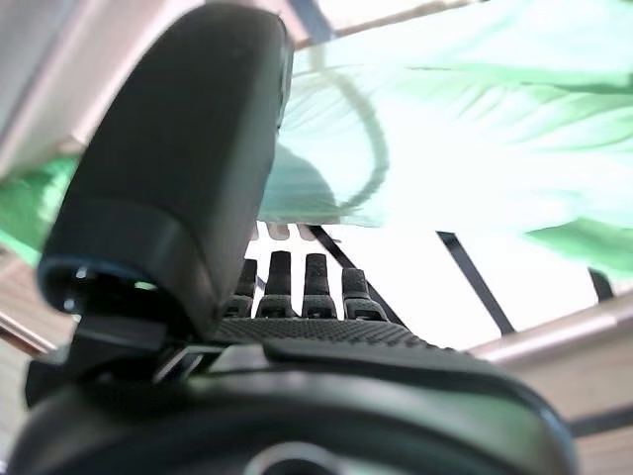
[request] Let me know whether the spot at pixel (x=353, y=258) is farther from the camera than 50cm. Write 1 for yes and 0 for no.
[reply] 0
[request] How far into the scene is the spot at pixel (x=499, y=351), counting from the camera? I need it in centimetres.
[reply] approx. 26.5cm
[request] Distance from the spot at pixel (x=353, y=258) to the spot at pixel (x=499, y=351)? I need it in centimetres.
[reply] approx. 16.2cm
